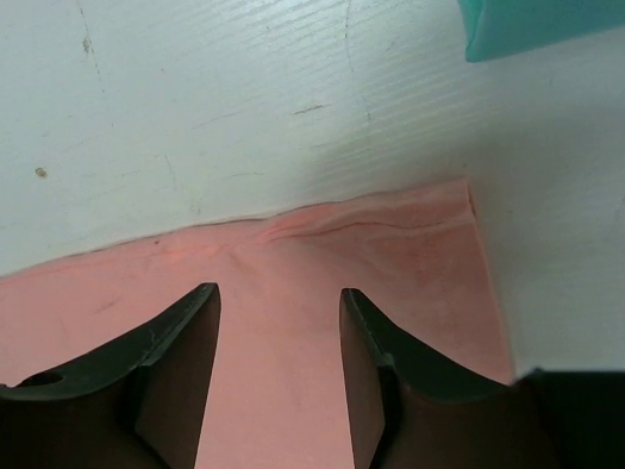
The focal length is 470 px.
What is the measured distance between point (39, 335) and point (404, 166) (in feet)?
0.84

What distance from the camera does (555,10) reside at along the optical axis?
120mm

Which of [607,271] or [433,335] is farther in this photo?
[433,335]

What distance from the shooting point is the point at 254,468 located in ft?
0.95

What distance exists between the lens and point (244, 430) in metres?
0.27

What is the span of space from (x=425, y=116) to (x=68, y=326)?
0.24m

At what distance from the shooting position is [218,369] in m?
0.26

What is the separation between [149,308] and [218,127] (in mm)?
115

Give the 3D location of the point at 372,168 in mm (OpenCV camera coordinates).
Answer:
(22, -25, 178)

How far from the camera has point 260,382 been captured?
0.821 feet

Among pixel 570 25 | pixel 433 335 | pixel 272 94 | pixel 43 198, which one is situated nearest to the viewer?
pixel 570 25

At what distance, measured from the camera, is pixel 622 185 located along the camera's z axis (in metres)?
0.16

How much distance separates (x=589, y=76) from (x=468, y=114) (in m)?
0.04

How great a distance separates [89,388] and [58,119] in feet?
0.60

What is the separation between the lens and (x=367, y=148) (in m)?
0.17

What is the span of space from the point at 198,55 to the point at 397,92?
7.7 cm

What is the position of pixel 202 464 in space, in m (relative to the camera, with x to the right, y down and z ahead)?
(-0.073, 0.154, 0.303)

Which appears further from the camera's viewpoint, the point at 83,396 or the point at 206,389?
the point at 206,389

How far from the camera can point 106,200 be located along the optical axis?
0.734ft

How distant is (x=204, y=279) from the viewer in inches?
9.00

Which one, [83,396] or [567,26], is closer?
[83,396]

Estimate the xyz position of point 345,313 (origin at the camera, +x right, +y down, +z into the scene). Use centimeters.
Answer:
(0.9, 2.3, 13.3)

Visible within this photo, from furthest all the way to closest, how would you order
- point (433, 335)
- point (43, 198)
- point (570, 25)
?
1. point (43, 198)
2. point (433, 335)
3. point (570, 25)
